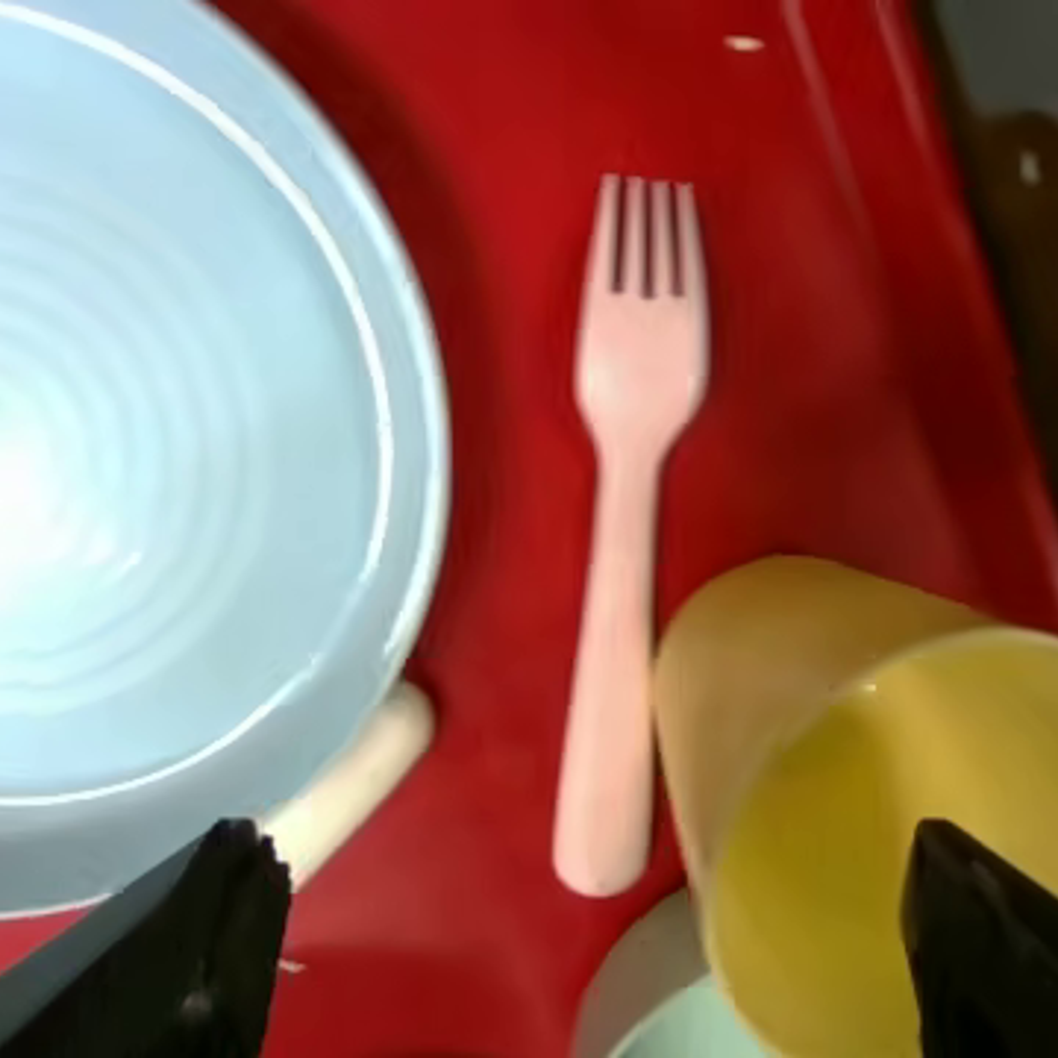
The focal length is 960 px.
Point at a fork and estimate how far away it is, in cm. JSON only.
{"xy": [642, 354], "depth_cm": 18.8}
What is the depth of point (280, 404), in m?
0.19
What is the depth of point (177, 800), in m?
0.20
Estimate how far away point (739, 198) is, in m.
0.19
